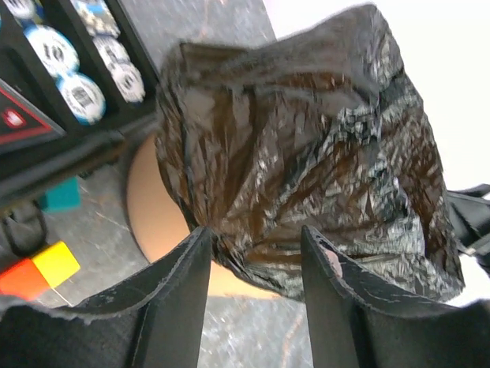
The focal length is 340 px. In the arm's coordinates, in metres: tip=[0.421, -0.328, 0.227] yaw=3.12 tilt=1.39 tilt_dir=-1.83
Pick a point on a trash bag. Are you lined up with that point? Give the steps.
Trash bag: pixel (296, 146)
Where the gripper would land if lowered straight down: (61, 275)
Offset right in the picture ≈ 0.028 m
Offset up in the picture ≈ 0.053 m
Picture right, in the arm's axes = (cos(yaw), sin(yaw)) = (cos(3.12), sin(3.12)) = (-1.000, 0.022)
Picture up, in the arm's axes = (-sin(yaw), cos(yaw)) = (-0.022, -1.000)
Move = offset right × picture right + offset up × picture up = 0.028 × (-1.000, 0.022) + 0.053 × (-0.022, -1.000) = (-0.029, -0.052) m
New position = tip + move = (0.421, -0.328) + (-0.029, -0.052) = (0.392, -0.380) m
Distance to move = √((-0.029)² + (-0.052)²) = 0.060 m
Lined up (within 0.02 m)? 0.060 ≥ 0.02, so no
